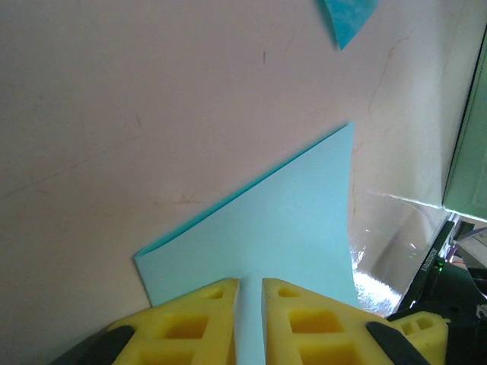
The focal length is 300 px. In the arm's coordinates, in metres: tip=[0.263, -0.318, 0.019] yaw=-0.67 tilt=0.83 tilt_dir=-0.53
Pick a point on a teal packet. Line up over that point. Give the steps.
Teal packet: pixel (347, 19)
Spot straight below the gripper: (238, 286)
Offset right in the picture ≈ 0.046 m
Offset up in the picture ≈ 0.081 m
Picture right, in the arm's axes = (cos(yaw), sin(yaw)) = (cos(-0.67), sin(-0.67)) = (0.784, -0.621)
Picture up, in the arm's axes = (-sin(yaw), cos(yaw)) = (0.621, 0.784)
Move = offset right · picture right + offset up · picture up = 0.046 · (0.784, -0.621) + 0.081 · (0.621, 0.784) = (0.086, 0.035) m
Goal = tip + move = (0.263, -0.318) + (0.086, 0.035) = (0.349, -0.283) m
Length of the move = √(0.086² + 0.035²) = 0.093 m
Already lined up (within 0.02 m)? 0.093 ≥ 0.02, so no
